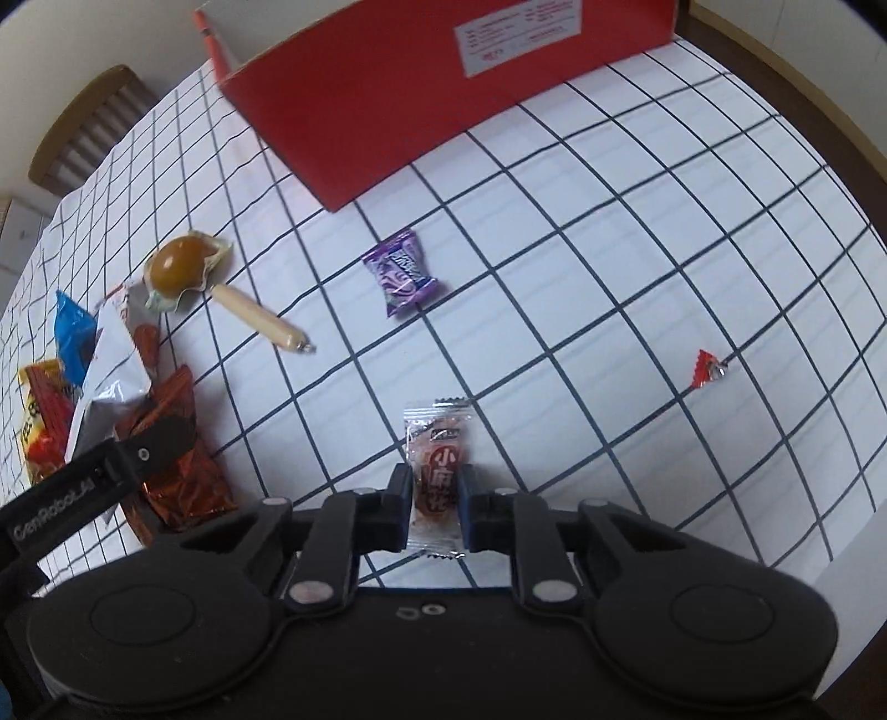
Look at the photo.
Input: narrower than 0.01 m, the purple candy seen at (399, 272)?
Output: no
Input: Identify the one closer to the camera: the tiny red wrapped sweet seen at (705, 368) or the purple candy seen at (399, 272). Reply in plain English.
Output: Weighing the tiny red wrapped sweet seen at (705, 368) against the purple candy seen at (399, 272) for camera distance, the nearer is the tiny red wrapped sweet.
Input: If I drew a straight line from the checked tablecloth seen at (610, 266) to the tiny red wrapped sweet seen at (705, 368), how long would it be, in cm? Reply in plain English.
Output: distance from the checked tablecloth seen at (610, 266) to the tiny red wrapped sweet seen at (705, 368) is roughly 6.3 cm
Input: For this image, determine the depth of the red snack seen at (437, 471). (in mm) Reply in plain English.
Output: The z-distance from the camera to the red snack seen at (437, 471) is 150 mm.
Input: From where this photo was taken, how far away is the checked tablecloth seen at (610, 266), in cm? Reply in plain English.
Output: In camera coordinates, the checked tablecloth seen at (610, 266) has a depth of 17.1 cm.
